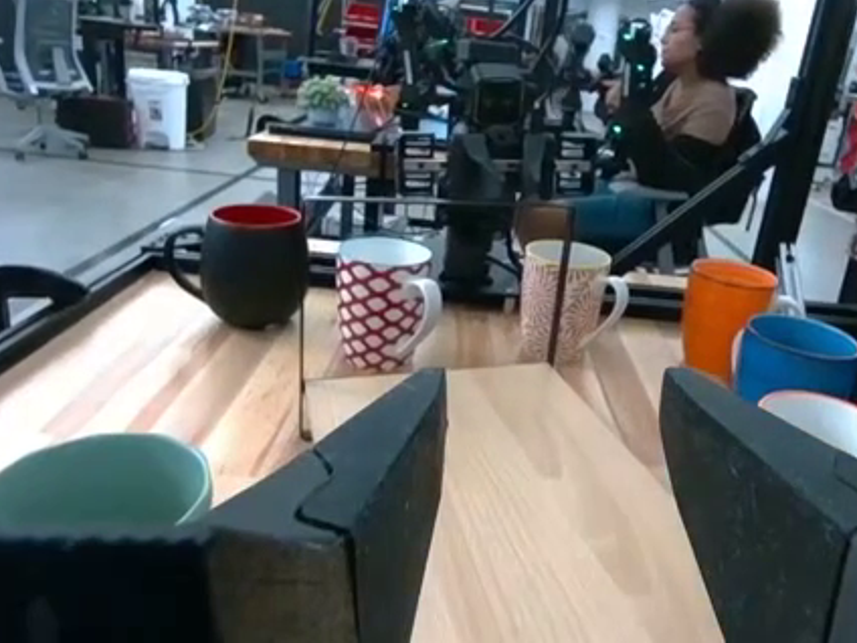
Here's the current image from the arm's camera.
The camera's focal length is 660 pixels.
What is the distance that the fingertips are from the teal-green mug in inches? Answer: It measures 11.2 inches.
